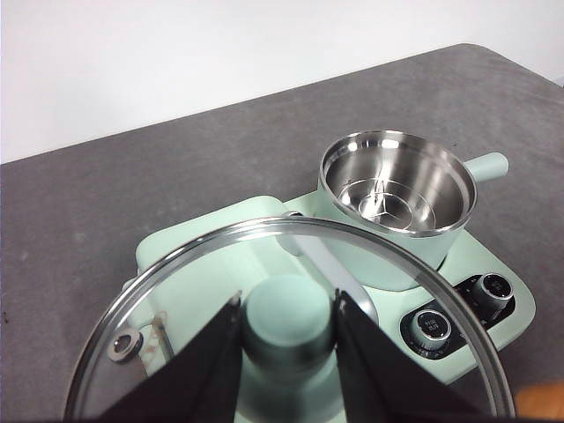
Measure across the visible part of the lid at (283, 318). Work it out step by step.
Physical size ~ 14.9 cm
Edge pixels: (102, 317), (477, 320)
Size in pixels = sqrt((477 - 102)**2 + (320 - 317)**2) = 375 px
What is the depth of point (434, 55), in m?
0.926
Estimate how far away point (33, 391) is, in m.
0.378
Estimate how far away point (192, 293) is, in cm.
35.0
